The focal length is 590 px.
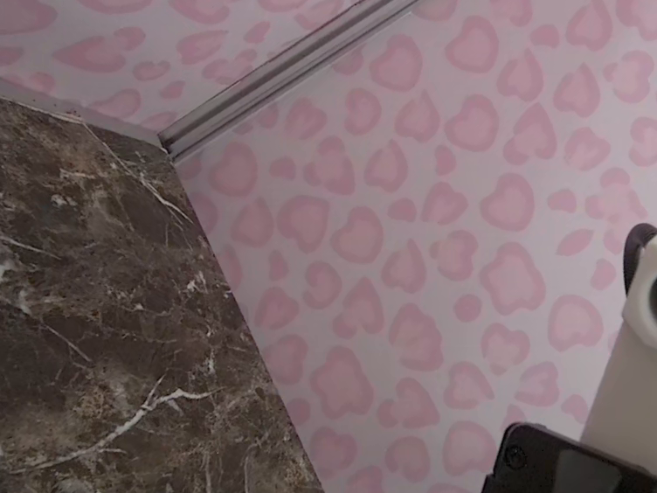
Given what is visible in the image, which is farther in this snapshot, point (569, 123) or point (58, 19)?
point (569, 123)

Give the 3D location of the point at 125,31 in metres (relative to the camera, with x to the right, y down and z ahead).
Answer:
(-0.192, -0.204, 0.670)

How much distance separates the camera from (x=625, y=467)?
0.550 feet

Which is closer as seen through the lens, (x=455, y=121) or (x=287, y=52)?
(x=455, y=121)

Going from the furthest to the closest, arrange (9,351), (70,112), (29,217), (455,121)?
(455,121)
(70,112)
(29,217)
(9,351)

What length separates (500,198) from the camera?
0.740 metres

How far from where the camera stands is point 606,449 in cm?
18.5

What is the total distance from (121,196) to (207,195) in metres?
0.200

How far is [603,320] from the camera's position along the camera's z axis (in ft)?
2.256

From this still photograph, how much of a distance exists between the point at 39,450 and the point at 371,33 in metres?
0.578

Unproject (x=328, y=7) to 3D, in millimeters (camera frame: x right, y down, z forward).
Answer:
(6, -282, 765)

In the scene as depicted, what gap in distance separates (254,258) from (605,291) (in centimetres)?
47.5

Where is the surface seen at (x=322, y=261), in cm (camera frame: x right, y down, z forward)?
(0.0, 1.9, 82.7)

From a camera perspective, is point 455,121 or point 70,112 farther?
point 455,121

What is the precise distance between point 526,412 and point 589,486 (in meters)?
0.607

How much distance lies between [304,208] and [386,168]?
0.408 ft

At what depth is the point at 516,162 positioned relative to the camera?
732mm

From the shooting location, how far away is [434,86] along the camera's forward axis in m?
0.774

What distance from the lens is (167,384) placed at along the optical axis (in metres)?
0.603

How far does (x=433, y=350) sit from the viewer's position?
0.768 meters

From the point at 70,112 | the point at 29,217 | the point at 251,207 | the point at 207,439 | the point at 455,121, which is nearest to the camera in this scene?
the point at 29,217

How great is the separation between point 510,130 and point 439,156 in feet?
0.330

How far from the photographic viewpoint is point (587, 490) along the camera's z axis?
15.7 centimetres
